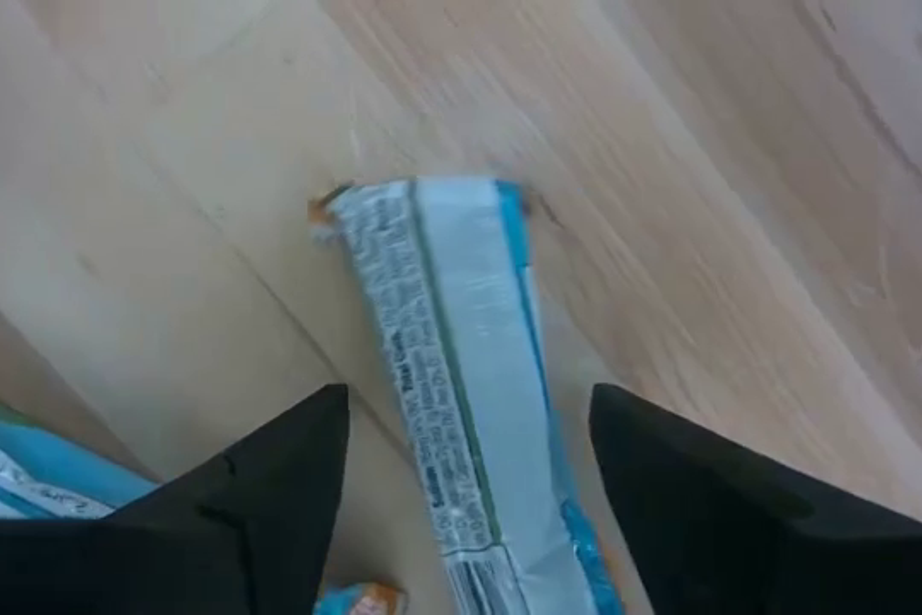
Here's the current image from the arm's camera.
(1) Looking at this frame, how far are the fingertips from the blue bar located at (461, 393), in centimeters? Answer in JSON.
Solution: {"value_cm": 1.2}
